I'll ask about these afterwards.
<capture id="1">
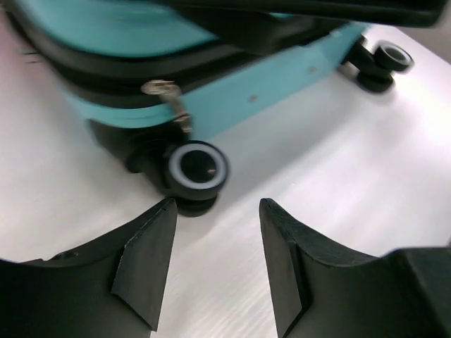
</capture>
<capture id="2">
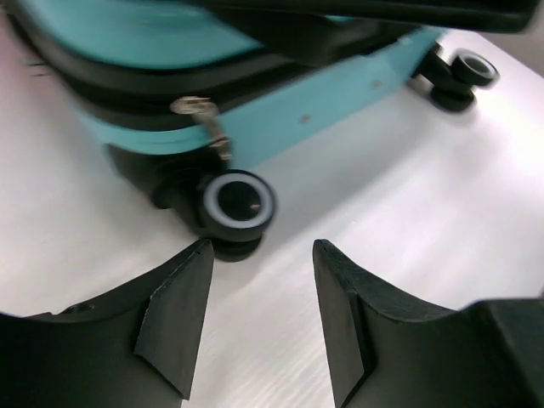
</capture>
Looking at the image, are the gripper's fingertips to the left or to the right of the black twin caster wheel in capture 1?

left

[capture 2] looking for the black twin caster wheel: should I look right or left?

right

